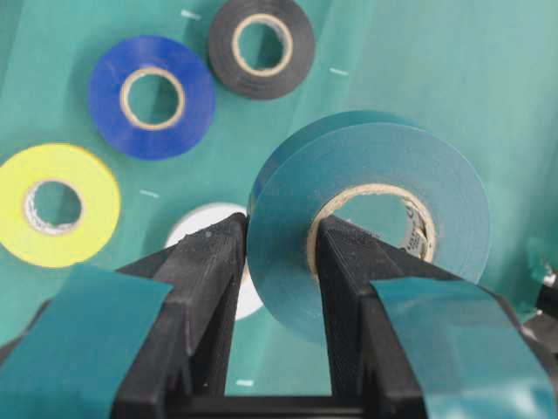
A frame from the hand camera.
From where the picture was taken, point <78, 82> is about 34.9 cm away.
The camera sees point <497, 43> at a depth of 40.7 cm.
Measured from the camera, the closer of point <473, 15> and point <353, 240> is point <353, 240>.
The range from the camera to point <440, 211> is 15.2 cm.
